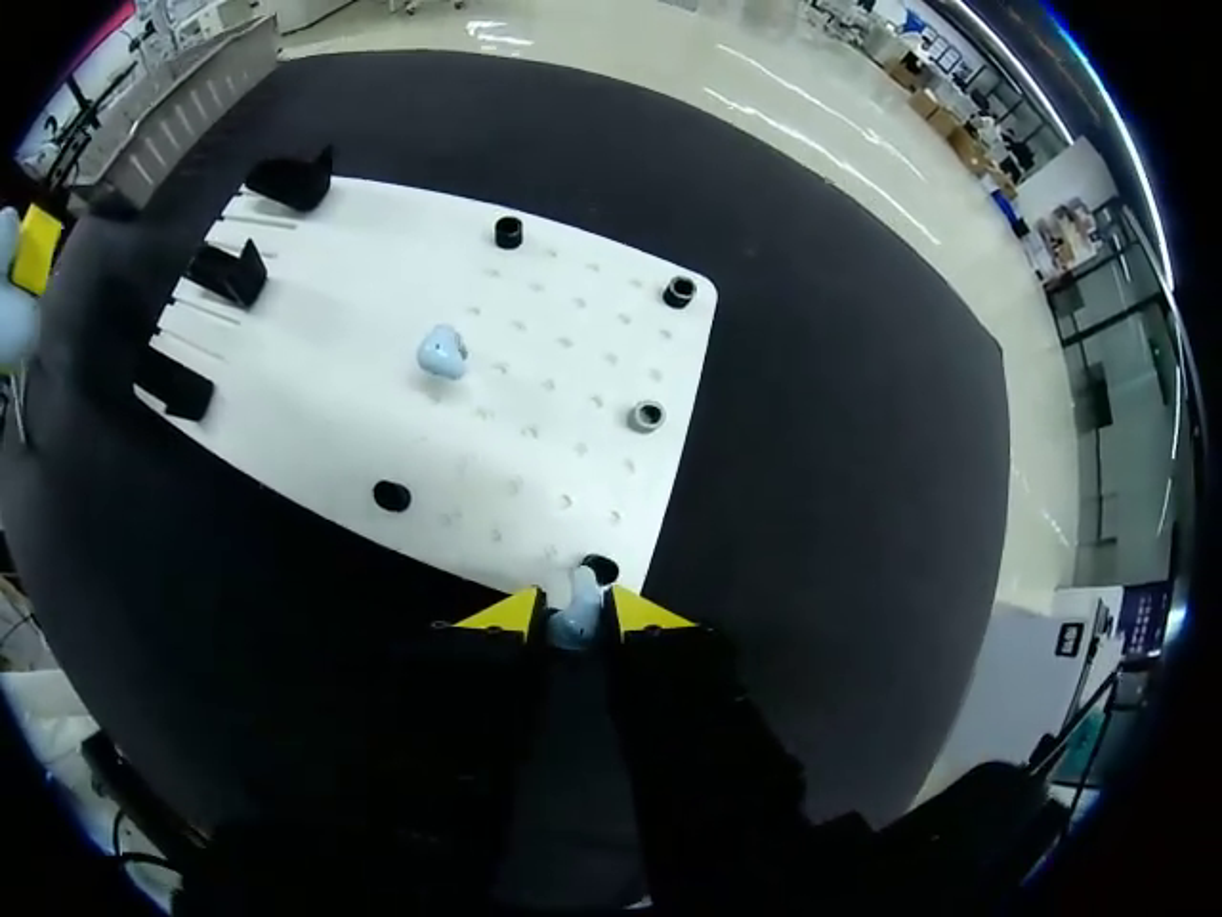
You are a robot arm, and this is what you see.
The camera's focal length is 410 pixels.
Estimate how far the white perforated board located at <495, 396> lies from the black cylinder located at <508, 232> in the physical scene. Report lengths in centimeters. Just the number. 7.6
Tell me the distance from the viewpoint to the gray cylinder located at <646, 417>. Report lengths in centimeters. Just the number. 15.9
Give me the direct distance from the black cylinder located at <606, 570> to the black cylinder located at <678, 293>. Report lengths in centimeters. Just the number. 12.1
